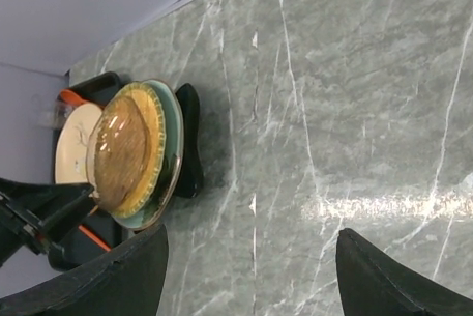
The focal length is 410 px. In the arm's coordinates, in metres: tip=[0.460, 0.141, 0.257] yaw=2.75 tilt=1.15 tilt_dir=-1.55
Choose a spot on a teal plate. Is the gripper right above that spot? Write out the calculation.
Teal plate: at (153, 208)
Spot straight below the gripper: (456, 235)
Error right in the picture ≈ -0.319 m
Error up in the picture ≈ 0.031 m
Picture right, in the arm's axes = (cos(yaw), sin(yaw)) = (cos(2.75), sin(2.75)) = (-0.924, 0.382)
Picture up, in the arm's axes = (-sin(yaw), cos(yaw)) = (-0.382, -0.924)
Move = error right * picture right + error up * picture up = -0.319 * (-0.924, 0.382) + 0.031 * (-0.382, -0.924) = (0.283, -0.151) m
New position = tip + move = (0.460, 0.141) + (0.283, -0.151) = (0.743, -0.010) m
Length of the move = sqrt(0.283^2 + (-0.151)^2) = 0.321 m
Lined up (within 0.02 m)? 0.321 >= 0.02, so no
